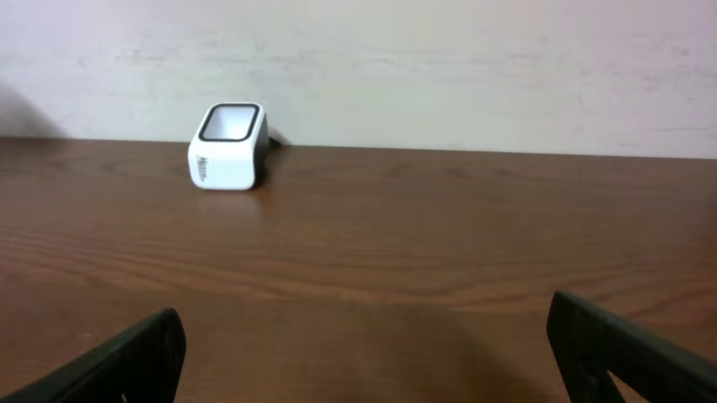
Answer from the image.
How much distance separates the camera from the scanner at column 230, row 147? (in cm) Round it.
47 cm

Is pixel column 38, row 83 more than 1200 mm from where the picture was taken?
no

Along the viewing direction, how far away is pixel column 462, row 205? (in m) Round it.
0.46 m

